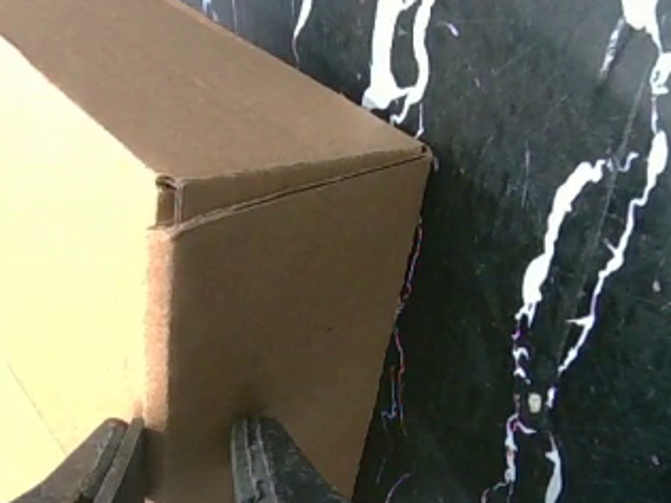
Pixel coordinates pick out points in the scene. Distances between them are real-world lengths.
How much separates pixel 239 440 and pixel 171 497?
0.020m

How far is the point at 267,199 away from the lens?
125 millimetres

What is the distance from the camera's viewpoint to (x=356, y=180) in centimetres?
13.4

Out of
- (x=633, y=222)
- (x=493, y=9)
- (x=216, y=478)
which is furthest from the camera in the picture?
(x=216, y=478)

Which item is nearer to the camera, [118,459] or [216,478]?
[118,459]

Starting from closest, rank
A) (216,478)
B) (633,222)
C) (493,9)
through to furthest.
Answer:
1. (633,222)
2. (493,9)
3. (216,478)

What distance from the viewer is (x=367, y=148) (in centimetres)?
13.7

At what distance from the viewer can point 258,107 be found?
14.5 centimetres

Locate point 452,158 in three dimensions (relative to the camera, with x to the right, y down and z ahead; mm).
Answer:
(18, -14, 138)

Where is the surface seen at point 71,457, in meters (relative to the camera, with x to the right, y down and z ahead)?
(-0.037, 0.029, 0.111)

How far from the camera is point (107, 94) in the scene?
0.450 feet

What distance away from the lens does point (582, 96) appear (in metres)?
0.111

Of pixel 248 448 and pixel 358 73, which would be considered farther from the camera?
pixel 358 73

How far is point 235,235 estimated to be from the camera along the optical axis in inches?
4.84

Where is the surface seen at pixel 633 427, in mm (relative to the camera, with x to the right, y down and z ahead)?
(37, 22, 108)

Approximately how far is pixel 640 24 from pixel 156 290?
0.070 metres

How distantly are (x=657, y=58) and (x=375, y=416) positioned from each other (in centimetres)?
9.5

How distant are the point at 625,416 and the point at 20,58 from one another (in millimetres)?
113

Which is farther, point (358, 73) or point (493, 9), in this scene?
point (358, 73)

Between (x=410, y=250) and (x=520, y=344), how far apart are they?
3.1 centimetres

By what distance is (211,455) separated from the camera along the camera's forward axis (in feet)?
0.468

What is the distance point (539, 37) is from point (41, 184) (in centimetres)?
8.8

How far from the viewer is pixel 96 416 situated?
0.154m
